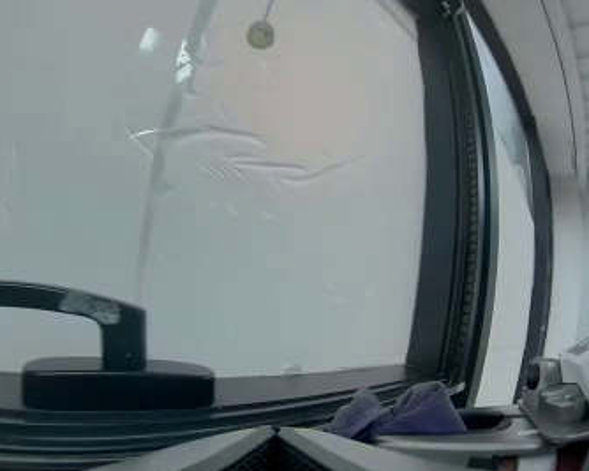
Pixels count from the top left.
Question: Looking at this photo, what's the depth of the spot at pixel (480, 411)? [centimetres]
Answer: 14.0

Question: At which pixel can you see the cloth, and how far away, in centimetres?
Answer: (402, 410), 13.5 cm

